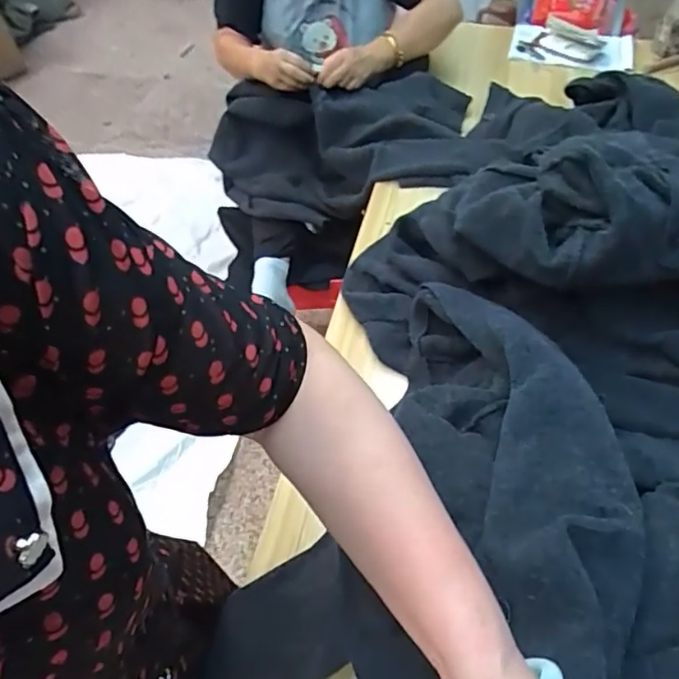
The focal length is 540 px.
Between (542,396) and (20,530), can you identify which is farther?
(542,396)

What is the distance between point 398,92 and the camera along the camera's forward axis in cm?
110.1

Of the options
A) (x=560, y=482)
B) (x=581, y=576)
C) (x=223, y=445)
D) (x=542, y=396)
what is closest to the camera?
(x=581, y=576)

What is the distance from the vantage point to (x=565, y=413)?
464mm

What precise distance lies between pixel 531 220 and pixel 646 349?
0.218 meters

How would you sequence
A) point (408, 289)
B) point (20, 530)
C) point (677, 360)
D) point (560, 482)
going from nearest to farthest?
point (20, 530), point (560, 482), point (677, 360), point (408, 289)

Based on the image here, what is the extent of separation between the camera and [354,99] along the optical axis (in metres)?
1.084

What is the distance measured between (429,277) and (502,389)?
0.762 feet

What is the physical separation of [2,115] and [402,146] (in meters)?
0.915

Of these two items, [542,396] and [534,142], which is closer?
[542,396]

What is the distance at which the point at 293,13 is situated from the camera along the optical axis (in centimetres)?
123.8

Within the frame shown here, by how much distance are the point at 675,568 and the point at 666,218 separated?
0.364 metres

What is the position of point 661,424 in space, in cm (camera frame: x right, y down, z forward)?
(37.4, 9.9, 57.4)

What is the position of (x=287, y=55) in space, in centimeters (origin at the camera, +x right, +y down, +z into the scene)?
(-8.9, -53.3, 106.9)

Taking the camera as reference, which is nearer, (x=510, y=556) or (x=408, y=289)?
(x=510, y=556)

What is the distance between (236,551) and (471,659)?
116.2 cm

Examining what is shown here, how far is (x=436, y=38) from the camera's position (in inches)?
48.23

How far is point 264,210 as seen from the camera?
1.192 metres

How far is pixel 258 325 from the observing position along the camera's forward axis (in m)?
0.285

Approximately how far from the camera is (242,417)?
294 millimetres

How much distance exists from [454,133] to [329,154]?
252 millimetres

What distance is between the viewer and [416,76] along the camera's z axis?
112.7 cm

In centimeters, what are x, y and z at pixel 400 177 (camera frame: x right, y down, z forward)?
(11.8, -29.4, 99.3)
